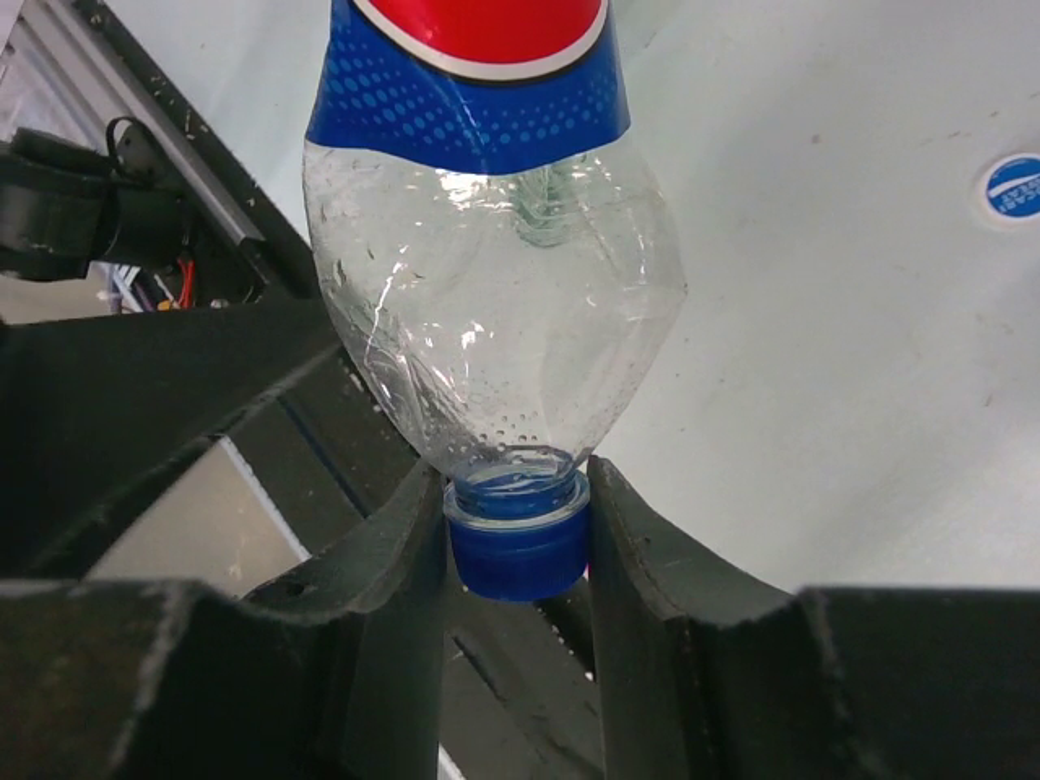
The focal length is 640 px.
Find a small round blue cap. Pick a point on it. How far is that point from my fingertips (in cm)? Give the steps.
Where the fingertips would meet: at (521, 466), depth ≈ 14.9 cm
Small round blue cap: at (1011, 187), depth ≈ 26.8 cm
Forward = object depth − fingertip depth = 26.8 − 14.9 = 11.9 cm
Right of the fingertips ≈ 20.8 cm
Down from the fingertips ≈ -10.5 cm
Distance = √(forward² + right² + down²) = √(11.9² + 20.8² + (-10.5)²) = 26.2 cm
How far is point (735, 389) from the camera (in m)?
0.329
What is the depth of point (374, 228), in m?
0.104
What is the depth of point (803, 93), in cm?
30.9
